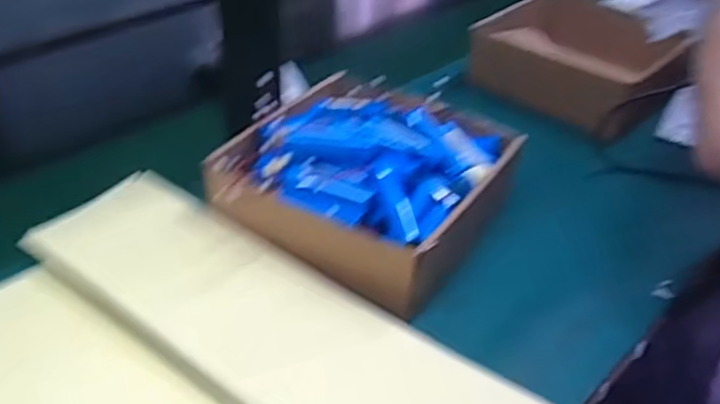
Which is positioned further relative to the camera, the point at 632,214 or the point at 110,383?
the point at 632,214

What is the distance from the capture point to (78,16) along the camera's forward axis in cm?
129.0

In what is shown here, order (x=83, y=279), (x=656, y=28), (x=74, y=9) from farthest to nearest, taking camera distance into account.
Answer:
1. (x=74, y=9)
2. (x=656, y=28)
3. (x=83, y=279)

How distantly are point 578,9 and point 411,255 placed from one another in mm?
544

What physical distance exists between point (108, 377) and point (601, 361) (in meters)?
0.34

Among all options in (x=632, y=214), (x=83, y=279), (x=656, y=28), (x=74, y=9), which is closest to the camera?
(x=83, y=279)

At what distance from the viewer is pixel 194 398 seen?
45.3 cm

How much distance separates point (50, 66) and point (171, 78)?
221mm

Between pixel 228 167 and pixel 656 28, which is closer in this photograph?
pixel 228 167

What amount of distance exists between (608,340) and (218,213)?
322mm

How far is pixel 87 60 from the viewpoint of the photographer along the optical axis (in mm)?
1326

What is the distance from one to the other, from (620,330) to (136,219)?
392 mm

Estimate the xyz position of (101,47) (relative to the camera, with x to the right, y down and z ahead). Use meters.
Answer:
(-0.496, -0.297, 1.328)

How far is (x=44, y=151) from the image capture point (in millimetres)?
1337

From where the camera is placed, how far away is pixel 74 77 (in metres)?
1.32

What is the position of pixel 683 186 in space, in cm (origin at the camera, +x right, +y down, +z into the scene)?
(31.6, -1.5, 67.8)

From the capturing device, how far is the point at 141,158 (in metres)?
1.32

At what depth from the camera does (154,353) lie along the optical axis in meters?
0.48

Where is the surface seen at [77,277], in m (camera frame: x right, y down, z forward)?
(-0.211, 0.057, 0.518)

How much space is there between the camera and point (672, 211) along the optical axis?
65.7 cm

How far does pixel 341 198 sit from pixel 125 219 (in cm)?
19.4

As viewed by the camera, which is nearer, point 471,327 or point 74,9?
point 471,327

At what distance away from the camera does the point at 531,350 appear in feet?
1.69
